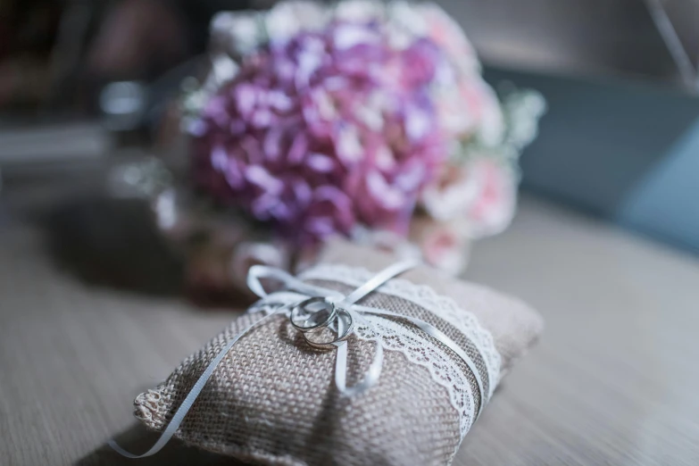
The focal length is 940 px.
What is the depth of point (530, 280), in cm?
56.1
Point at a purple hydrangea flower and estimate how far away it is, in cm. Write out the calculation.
Pixel: (325, 132)
Edges: (195, 173), (430, 100)
Size in the image = sqrt((430 - 195)^2 + (173 - 100)^2) = 246 px
Real size ≈ 12.3 cm
Depth = focal length * real size / size in the image = 940 * 12.3 / 246 = 47.0 cm
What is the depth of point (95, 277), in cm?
55.0
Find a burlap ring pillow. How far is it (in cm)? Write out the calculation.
Pixel: (306, 395)
Edges: (145, 424), (538, 331)
Size in the image = sqrt((538 - 145)^2 + (424 - 331)^2) = 404 px
Real size ≈ 15.0 cm
Depth = focal length * real size / size in the image = 940 * 15.0 / 404 = 34.9 cm
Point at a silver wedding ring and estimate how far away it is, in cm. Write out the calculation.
Pixel: (337, 329)
Edges: (311, 345), (353, 319)
Size in the image = sqrt((353 - 311)^2 + (345 - 319)^2) = 49 px
Real size ≈ 1.9 cm
Depth = focal length * real size / size in the image = 940 * 1.9 / 49 = 36.4 cm
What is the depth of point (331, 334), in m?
0.364
